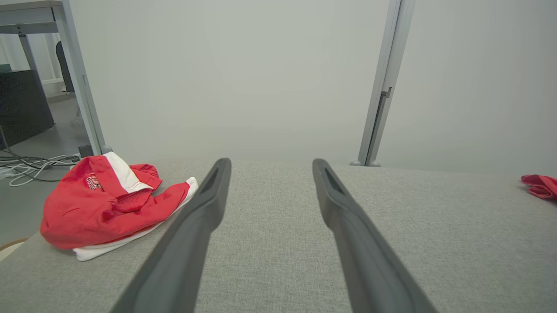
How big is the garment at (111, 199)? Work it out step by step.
Real span ≈ 16.9 cm
Edges: (55, 246), (152, 166)
Apparent span = sqrt((152 - 55)^2 + (246 - 166)^2) = 126 px
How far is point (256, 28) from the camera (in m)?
0.62
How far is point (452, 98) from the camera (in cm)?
66.0
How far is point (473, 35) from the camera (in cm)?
58.1
